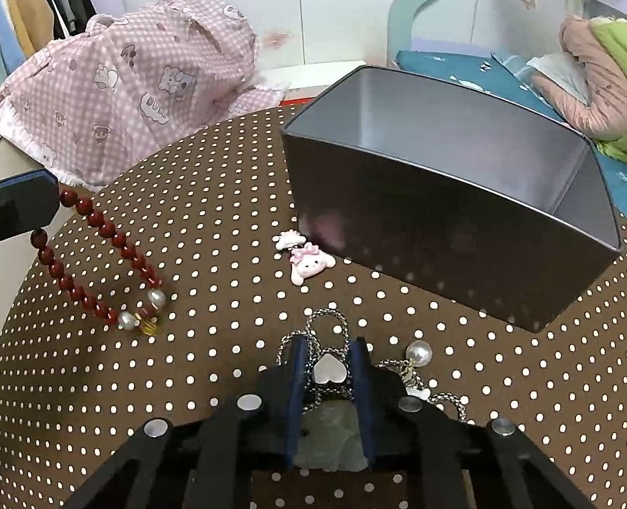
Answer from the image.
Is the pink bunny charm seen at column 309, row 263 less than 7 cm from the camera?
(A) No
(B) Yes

A

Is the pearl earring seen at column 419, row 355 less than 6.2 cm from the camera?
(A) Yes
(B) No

B

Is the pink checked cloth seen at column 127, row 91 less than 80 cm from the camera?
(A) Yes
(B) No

A

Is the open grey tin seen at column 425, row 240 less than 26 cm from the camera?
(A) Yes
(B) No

A

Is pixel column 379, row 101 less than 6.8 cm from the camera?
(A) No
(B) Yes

A

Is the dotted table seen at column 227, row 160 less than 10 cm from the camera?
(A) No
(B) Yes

A

